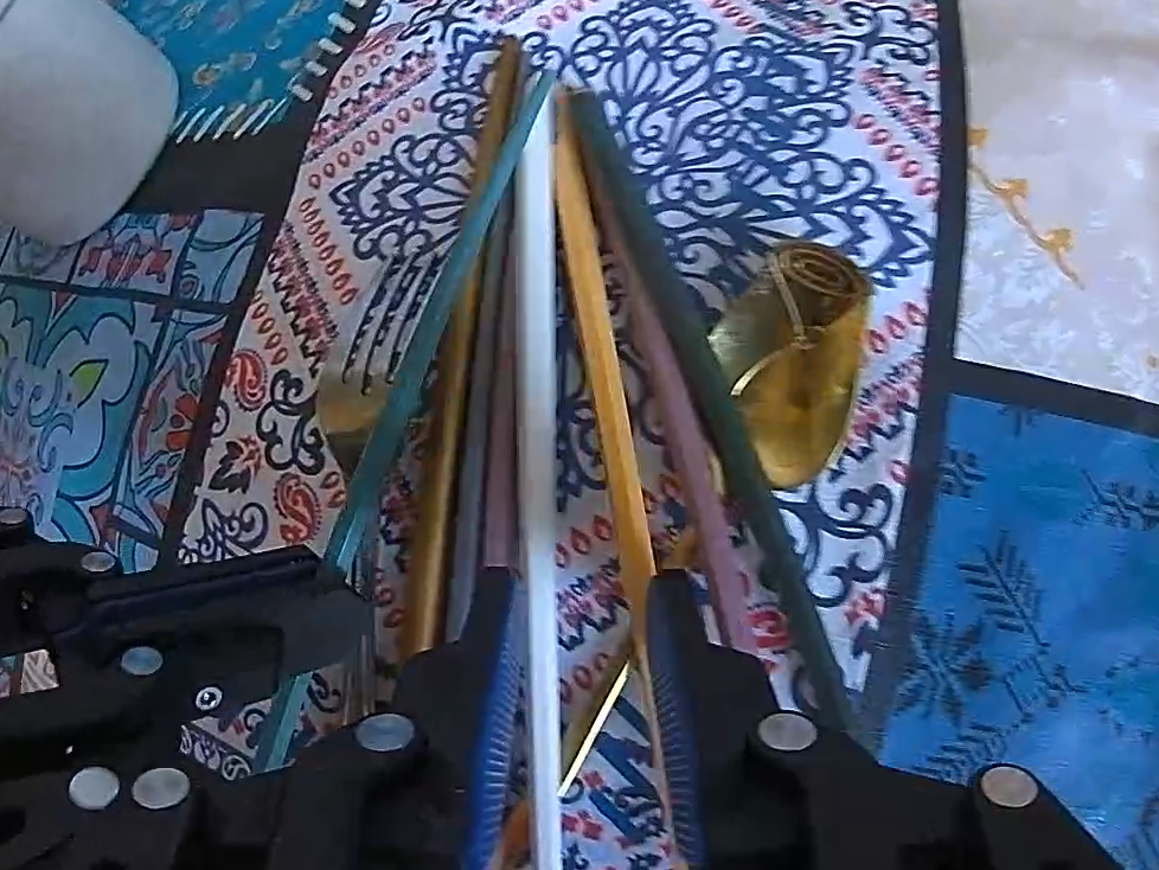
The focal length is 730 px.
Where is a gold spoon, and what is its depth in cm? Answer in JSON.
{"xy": [801, 353], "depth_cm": 13.1}
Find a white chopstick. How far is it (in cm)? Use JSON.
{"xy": [536, 389], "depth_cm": 14.6}
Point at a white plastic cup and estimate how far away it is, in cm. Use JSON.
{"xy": [25, 103], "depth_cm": 15.9}
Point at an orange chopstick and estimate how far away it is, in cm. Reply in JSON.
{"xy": [613, 437], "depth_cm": 13.9}
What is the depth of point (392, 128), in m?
0.186
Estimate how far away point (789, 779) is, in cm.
6.6
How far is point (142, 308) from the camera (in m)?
0.196
